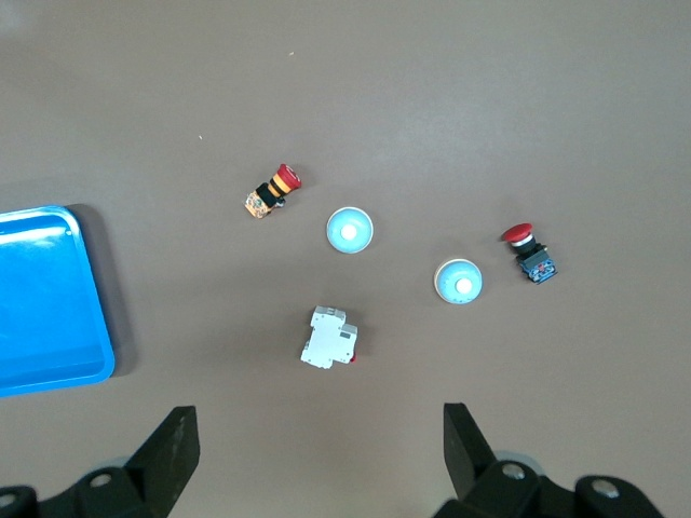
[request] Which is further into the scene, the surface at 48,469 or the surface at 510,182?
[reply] The surface at 48,469
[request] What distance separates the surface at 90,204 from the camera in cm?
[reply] 59.6 cm
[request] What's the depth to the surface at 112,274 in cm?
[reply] 61.2 cm
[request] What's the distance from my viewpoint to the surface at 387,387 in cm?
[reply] 62.1 cm
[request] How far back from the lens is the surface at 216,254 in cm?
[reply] 59.9 cm
